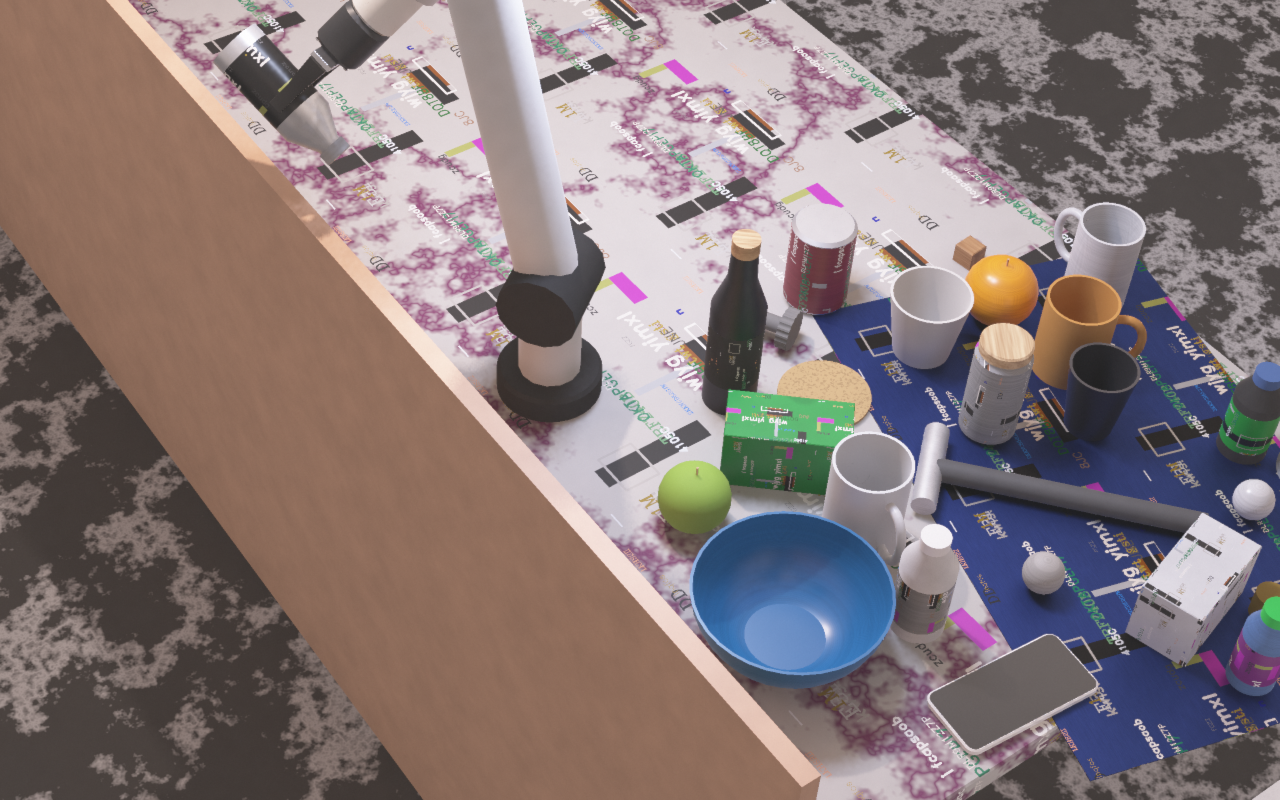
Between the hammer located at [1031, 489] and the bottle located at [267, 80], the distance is 0.88m.
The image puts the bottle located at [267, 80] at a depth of 1.98m.
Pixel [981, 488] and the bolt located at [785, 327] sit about 0.29m from each other.
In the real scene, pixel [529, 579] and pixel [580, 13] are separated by 1.02m, point to point.
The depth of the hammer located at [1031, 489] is 2.09m.
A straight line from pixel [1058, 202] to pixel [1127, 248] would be 1.20m long.
